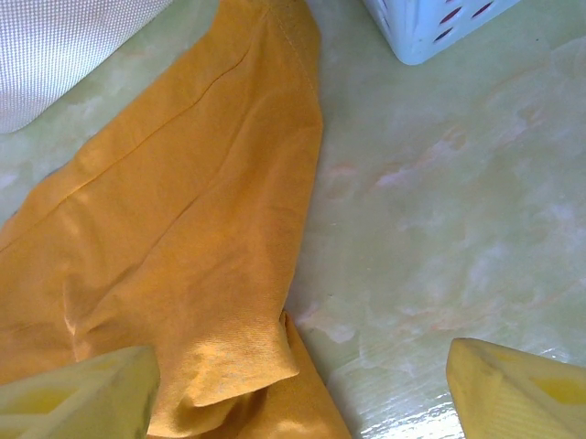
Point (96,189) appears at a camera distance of 204mm.
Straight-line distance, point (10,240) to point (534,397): 281mm.
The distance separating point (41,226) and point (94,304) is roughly 67mm.
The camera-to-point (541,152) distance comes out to 145mm.
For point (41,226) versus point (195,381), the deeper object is point (41,226).
